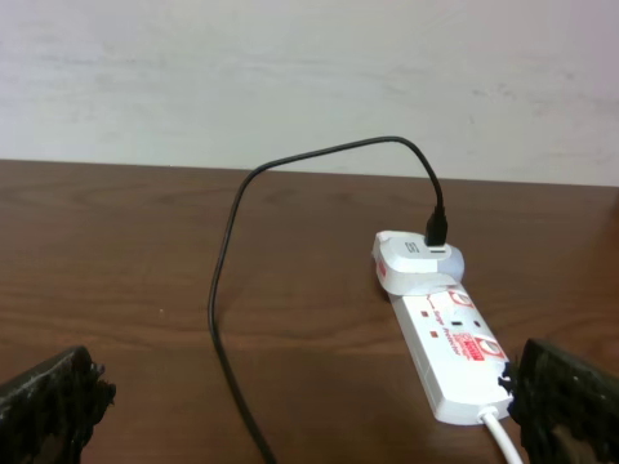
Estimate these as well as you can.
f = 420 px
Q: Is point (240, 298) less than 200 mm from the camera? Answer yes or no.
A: no
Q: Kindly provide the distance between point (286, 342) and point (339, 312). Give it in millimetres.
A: 56 mm
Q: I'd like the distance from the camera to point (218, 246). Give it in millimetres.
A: 425 mm
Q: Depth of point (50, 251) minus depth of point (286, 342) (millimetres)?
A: 73 mm
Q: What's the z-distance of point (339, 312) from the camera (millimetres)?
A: 355 mm
